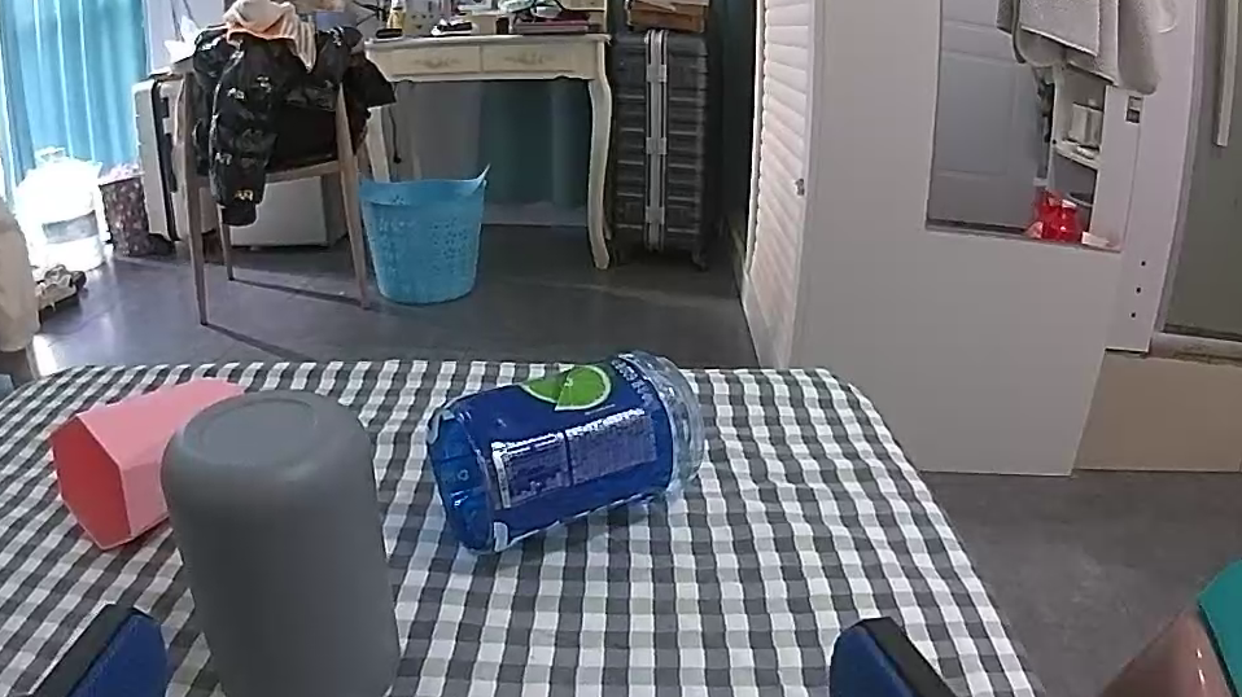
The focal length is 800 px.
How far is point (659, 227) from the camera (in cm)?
236.6
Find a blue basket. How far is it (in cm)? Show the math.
Position in the image: (419, 226)
Edges: (368, 243), (479, 236)
Size in the image = √((479 - 368)² + (243 - 236)²) = 111 px
True size ≈ 30.0 cm
Distance from the camera = focal length · true size / size in the image = 800 · 30.0 / 111 = 216.2 cm
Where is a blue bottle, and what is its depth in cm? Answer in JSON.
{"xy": [555, 447], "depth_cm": 32.2}
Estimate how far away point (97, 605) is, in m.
0.310
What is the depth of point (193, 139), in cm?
180.4
